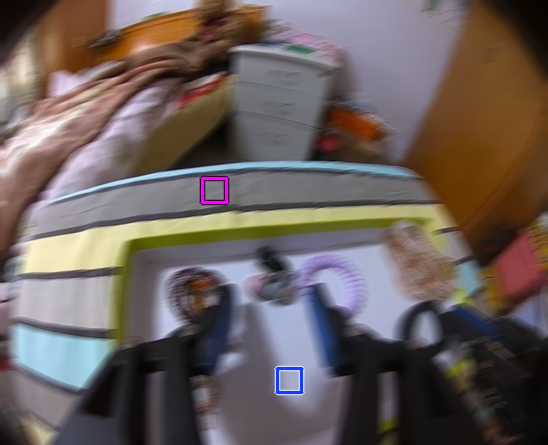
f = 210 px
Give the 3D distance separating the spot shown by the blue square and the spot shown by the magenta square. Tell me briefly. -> Estimated: 173 mm.
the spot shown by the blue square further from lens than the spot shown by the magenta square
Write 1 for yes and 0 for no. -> 0
